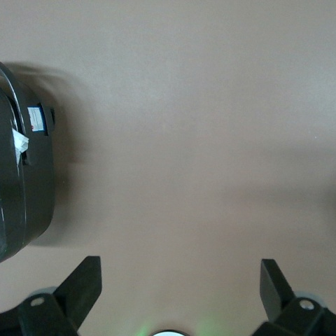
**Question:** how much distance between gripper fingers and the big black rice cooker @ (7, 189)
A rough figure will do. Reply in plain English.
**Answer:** From the end effector fingertips to the big black rice cooker @ (7, 189) it is 0.42 meters.

